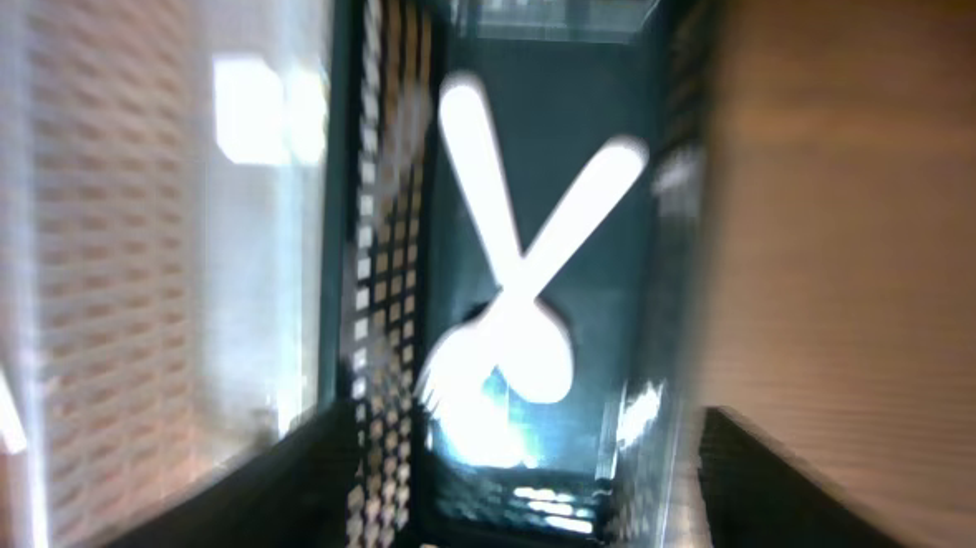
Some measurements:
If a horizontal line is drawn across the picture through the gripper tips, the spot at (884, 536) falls below it.
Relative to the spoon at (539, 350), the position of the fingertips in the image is lower.
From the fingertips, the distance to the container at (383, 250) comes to 14.7 centimeters.
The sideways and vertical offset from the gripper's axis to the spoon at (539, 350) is 0.6 centimeters right and 8.6 centimeters down.
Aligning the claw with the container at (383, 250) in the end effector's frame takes 6.0 centimeters left and 2.4 centimeters down.
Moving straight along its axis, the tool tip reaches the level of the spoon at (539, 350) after 15.0 centimeters.
